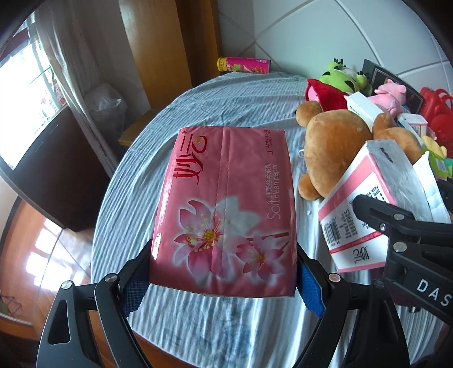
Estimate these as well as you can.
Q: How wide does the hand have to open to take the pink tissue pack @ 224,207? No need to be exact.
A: The breadth of the pink tissue pack @ 224,207 is about 3 in.
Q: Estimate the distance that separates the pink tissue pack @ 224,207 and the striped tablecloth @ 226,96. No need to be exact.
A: The direct distance between the pink tissue pack @ 224,207 and the striped tablecloth @ 226,96 works out to 18 in.
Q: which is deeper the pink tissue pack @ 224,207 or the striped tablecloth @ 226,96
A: As for the pink tissue pack @ 224,207 and the striped tablecloth @ 226,96, the farther away is the striped tablecloth.
